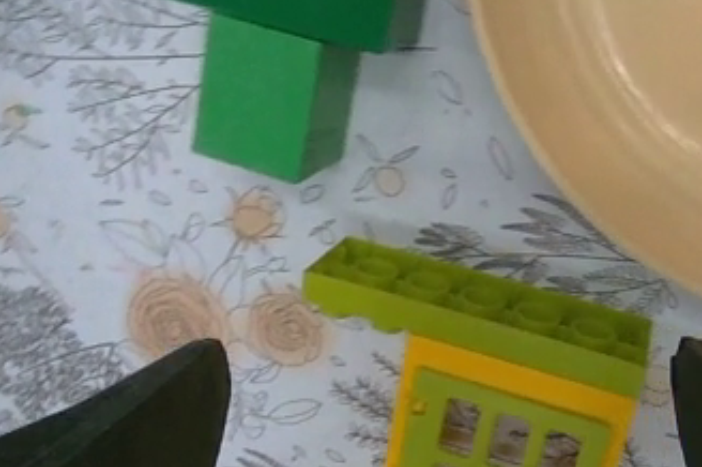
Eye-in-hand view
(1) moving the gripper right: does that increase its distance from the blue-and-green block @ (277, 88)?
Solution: Yes
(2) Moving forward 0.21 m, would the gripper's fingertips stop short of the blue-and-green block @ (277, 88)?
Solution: No
